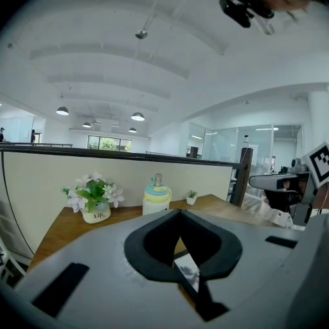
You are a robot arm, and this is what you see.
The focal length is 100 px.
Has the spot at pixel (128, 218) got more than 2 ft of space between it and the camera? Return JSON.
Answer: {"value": false}
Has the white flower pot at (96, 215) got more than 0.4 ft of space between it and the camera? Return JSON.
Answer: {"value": true}
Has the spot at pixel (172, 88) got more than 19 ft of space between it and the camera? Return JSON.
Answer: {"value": false}
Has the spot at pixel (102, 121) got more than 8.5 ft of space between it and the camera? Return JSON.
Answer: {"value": true}
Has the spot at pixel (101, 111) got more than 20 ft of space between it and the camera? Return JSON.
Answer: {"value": false}
